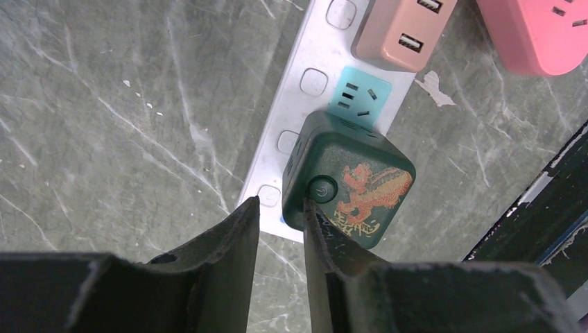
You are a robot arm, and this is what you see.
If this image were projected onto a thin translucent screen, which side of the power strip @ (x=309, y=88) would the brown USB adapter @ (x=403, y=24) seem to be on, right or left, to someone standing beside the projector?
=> right
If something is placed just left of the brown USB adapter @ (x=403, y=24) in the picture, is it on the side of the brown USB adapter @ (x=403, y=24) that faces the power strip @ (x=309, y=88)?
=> yes
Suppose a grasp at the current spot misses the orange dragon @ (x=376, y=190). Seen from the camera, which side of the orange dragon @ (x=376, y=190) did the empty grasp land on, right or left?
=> left
